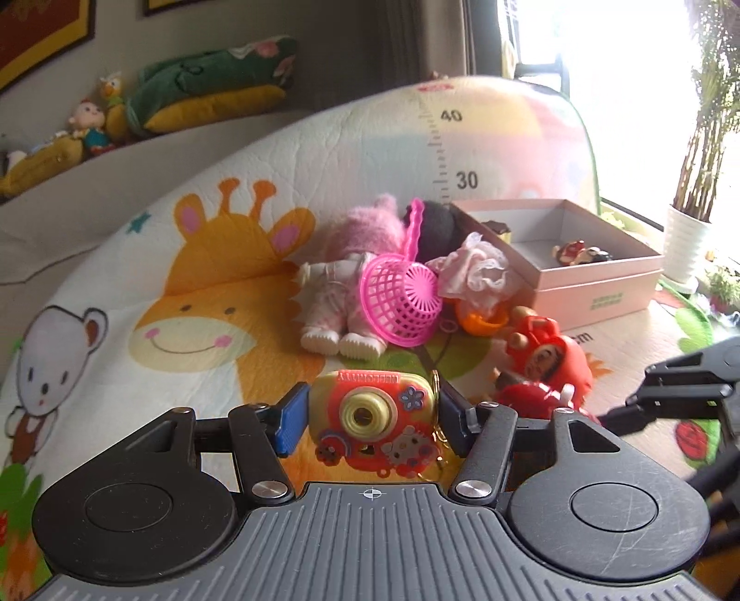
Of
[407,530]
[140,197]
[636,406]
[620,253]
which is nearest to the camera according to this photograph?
[407,530]

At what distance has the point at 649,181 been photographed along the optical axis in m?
1.63

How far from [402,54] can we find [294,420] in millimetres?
901

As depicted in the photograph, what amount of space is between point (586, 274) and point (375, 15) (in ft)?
3.26

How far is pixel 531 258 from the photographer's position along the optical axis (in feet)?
1.34

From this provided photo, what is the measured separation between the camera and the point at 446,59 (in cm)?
61.8

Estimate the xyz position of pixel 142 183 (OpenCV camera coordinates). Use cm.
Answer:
(-68.7, -36.6, 82.6)

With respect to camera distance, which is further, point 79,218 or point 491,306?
point 79,218

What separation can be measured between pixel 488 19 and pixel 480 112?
650 millimetres

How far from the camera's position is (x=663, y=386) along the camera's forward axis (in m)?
0.15

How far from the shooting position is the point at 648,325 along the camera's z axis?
0.29 meters

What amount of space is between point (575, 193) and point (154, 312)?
61.5 centimetres

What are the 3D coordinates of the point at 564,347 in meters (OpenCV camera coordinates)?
(0.127, 0.027, 0.203)

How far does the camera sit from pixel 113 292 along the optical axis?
36.5 cm

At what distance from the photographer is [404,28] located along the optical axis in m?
0.65

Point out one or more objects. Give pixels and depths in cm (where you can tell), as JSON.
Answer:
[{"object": "pink plastic basket", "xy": [402, 301], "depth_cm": 26.4}, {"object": "frilly pink cloth", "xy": [476, 274], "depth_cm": 27.1}, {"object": "open pink box", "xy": [596, 282], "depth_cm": 26.8}, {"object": "white plant pot", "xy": [684, 249]}, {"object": "orange toy", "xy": [481, 321], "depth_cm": 27.2}]

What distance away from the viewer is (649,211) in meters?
1.70

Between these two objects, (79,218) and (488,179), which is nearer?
(488,179)
